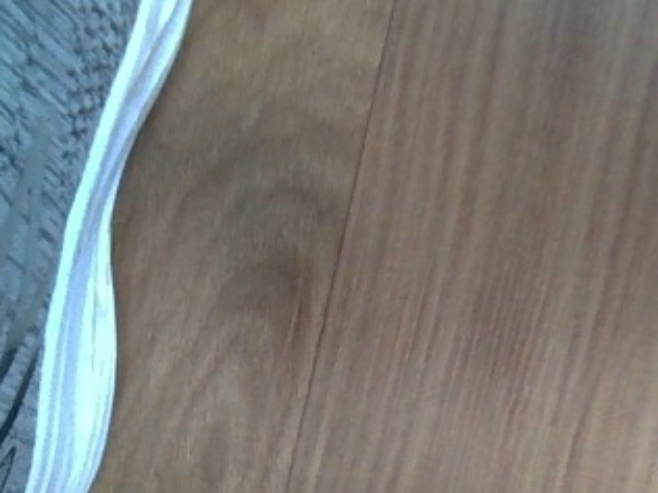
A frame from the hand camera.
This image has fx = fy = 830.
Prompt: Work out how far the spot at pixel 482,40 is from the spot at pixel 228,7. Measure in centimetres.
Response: 7.1

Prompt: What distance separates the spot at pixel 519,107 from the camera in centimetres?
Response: 23.8

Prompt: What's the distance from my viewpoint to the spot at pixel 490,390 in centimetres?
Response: 23.9

